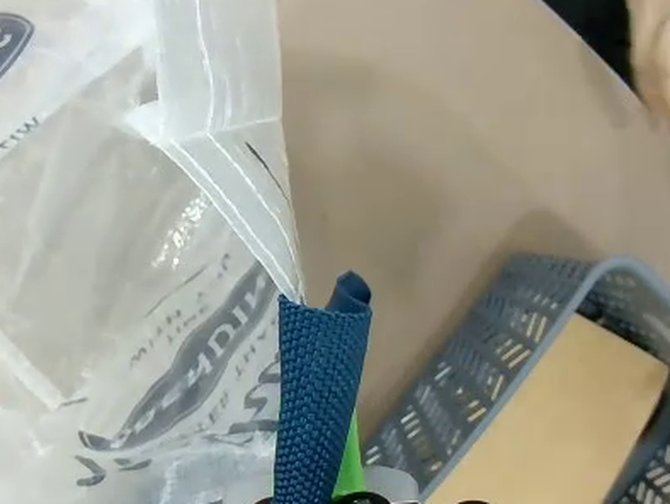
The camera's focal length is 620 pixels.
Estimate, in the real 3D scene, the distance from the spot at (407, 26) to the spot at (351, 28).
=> roughly 1.4 inches
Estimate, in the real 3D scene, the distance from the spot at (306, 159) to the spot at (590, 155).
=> roughly 7.7 inches
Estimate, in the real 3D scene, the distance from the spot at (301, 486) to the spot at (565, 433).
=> roughly 14.1 inches
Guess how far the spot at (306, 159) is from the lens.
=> roughly 14.8 inches
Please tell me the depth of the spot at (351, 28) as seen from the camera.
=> roughly 14.6 inches
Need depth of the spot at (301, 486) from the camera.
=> roughly 4.0 inches
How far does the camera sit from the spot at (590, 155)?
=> roughly 15.7 inches
